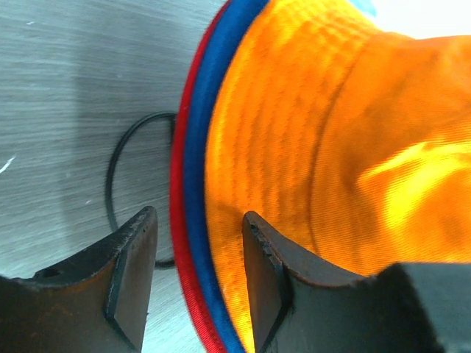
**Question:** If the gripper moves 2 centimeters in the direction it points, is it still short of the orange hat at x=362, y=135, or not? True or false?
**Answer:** False.

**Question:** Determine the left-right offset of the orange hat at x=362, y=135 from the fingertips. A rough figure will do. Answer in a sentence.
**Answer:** The side-to-side move that centers the gripper on the orange hat at x=362, y=135 is 6 centimeters to the right.

